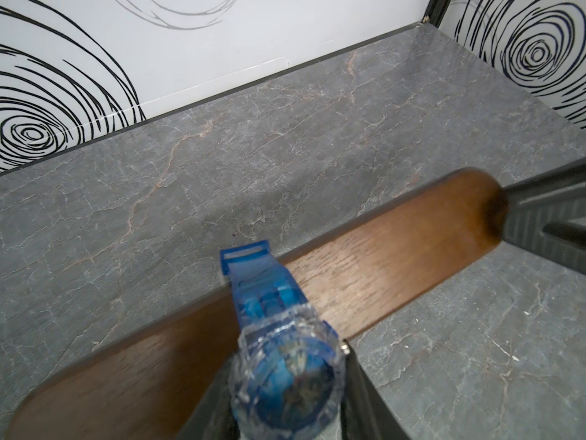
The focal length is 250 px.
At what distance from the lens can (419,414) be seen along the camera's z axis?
0.719 feet

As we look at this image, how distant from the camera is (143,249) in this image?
28.3 cm

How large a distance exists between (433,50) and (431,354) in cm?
49.5

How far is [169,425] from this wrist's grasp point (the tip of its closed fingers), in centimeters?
5.3

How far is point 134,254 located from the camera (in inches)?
11.03

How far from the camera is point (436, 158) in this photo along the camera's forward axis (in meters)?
0.352

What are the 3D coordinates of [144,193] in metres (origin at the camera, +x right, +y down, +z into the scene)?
(-0.193, -0.032, 0.317)

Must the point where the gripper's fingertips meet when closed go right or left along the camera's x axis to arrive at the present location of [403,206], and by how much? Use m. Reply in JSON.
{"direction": "right", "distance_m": 0.059}

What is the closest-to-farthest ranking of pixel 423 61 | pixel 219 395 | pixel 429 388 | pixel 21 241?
pixel 219 395 → pixel 429 388 → pixel 21 241 → pixel 423 61

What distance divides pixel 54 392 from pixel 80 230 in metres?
0.266

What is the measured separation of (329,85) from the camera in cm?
41.9

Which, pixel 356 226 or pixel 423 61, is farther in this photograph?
pixel 423 61

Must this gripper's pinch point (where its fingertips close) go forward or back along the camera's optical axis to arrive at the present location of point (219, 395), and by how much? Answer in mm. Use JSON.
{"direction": "back", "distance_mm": 26}

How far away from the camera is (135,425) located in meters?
0.093

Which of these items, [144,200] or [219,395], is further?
[144,200]

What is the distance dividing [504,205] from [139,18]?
432 millimetres

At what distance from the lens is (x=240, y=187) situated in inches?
12.74

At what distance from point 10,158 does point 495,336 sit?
25.56 inches

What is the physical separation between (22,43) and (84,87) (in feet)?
0.212

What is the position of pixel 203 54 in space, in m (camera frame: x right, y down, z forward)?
(-0.139, -0.241, 0.382)

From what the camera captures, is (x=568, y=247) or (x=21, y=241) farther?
(x=21, y=241)

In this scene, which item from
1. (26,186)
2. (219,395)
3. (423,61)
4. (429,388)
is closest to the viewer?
(219,395)

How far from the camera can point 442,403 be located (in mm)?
223

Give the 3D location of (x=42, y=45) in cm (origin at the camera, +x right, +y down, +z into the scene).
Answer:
(-29.7, -19.4, 28.7)

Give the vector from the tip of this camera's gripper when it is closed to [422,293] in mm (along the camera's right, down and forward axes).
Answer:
(65, -18, 26)

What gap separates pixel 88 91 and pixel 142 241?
0.747ft

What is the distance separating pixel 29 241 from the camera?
0.284 meters
